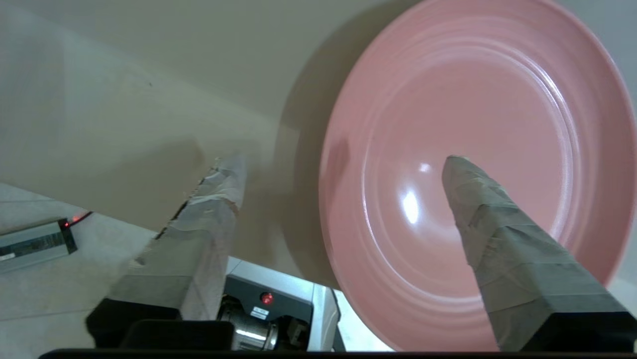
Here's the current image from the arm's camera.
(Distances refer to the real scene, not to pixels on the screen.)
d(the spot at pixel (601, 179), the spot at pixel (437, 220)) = 11.6 cm
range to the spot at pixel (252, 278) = 83.0 cm
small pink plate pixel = (473, 125)
